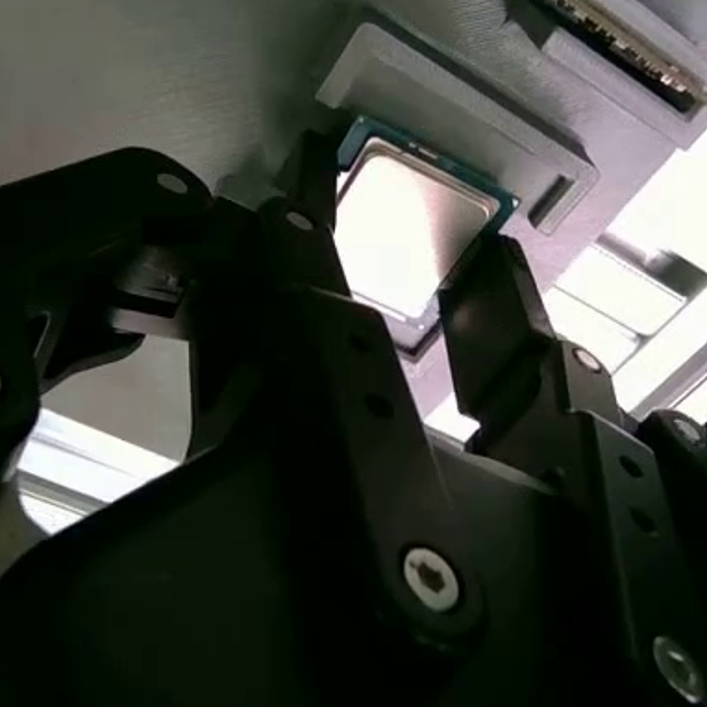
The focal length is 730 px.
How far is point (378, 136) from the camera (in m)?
0.14
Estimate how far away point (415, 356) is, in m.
0.17
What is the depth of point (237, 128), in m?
0.15
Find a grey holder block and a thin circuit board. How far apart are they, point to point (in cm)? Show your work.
Grey holder block: pixel (389, 78), depth: about 13.7 cm
Thin circuit board: pixel (582, 19), depth: about 11.8 cm
Gap across the image: about 3.0 cm
Depth gap = 13.7 - 11.8 = 1.9 cm
Total distance = sqrt(gap across the image^2 + depth gap^2) = sqrt(3.0^2 + 1.9^2) = 3.6 cm
